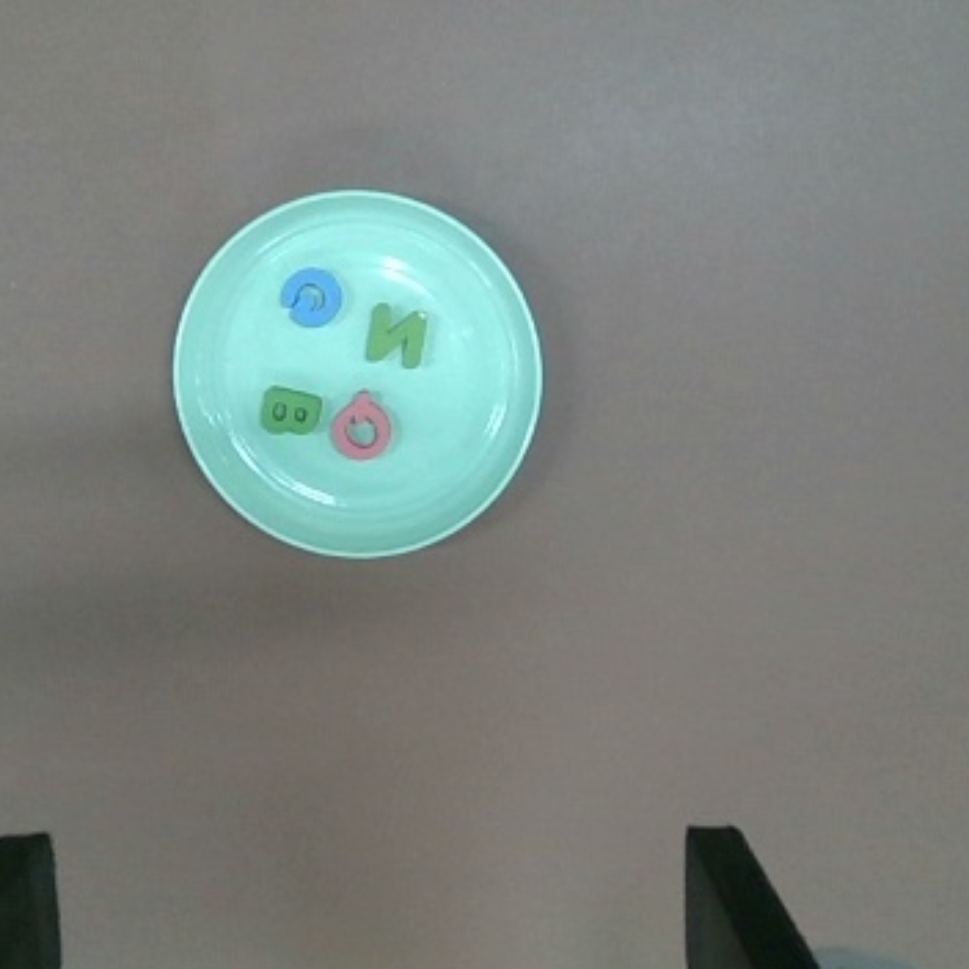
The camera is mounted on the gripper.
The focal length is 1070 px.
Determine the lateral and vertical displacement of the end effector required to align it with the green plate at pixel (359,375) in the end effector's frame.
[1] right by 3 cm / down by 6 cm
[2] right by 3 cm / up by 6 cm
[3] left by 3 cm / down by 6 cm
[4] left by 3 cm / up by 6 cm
[4] left by 3 cm / up by 6 cm
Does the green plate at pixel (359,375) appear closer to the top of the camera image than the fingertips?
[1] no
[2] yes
[2] yes
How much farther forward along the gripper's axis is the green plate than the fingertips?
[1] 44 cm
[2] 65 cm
[1] 44 cm
